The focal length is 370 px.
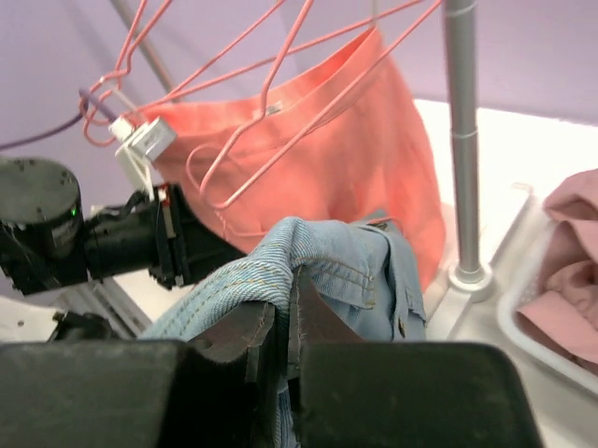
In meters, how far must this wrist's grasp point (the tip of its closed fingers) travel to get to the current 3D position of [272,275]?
0.038

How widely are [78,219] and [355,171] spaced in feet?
1.081

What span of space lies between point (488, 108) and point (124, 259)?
709 millimetres

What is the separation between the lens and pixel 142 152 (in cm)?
32.4

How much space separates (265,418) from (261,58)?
3.158ft

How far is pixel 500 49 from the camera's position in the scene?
63.3 centimetres

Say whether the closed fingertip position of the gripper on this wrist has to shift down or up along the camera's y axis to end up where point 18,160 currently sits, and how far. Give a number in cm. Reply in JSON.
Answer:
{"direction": "up", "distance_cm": 6.6}

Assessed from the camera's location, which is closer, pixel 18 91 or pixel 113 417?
pixel 113 417

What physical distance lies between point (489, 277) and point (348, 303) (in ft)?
1.203

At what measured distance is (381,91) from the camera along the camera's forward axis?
443 mm

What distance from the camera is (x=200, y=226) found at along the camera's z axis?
365 mm

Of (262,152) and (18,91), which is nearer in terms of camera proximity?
(262,152)

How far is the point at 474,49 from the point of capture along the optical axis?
10.69 inches

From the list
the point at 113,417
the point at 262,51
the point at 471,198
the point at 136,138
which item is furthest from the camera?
the point at 262,51

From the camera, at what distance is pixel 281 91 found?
482 mm

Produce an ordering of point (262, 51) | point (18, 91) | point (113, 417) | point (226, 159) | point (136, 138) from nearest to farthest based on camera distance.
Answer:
point (113, 417) < point (136, 138) < point (226, 159) < point (18, 91) < point (262, 51)

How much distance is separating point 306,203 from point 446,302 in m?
0.222

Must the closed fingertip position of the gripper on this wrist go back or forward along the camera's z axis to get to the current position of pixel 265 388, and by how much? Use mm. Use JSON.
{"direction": "back", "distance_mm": 78}

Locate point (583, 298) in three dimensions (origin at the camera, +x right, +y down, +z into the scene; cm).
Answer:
(25.6, 6.5, 33.1)

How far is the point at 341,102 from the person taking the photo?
44.3 centimetres

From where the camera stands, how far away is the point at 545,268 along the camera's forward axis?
1.235 feet

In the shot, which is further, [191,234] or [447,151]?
[447,151]

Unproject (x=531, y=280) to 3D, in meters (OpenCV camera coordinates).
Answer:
(0.237, 0.055, 0.376)

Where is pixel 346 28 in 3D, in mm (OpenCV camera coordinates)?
(100, -438, 809)

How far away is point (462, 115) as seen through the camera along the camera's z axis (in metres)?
0.306

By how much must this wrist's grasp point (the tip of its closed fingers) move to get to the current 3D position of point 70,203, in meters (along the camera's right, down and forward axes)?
(-0.159, -0.036, 0.111)

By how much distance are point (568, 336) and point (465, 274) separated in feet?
0.511
